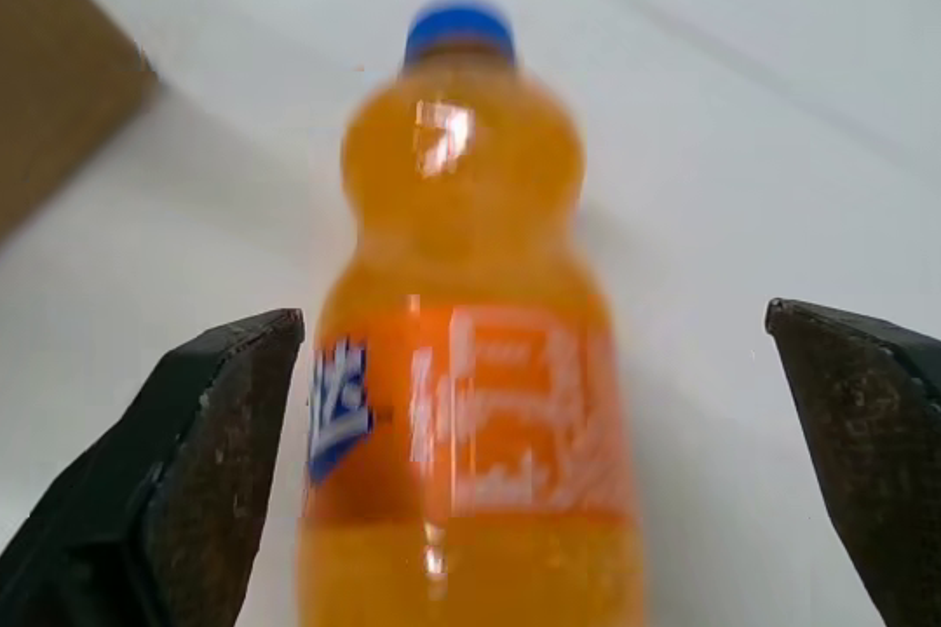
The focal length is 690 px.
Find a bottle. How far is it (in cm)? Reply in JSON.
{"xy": [469, 554], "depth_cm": 9.8}
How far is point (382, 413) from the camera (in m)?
0.109
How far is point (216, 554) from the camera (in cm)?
7.1
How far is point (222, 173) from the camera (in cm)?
17.0
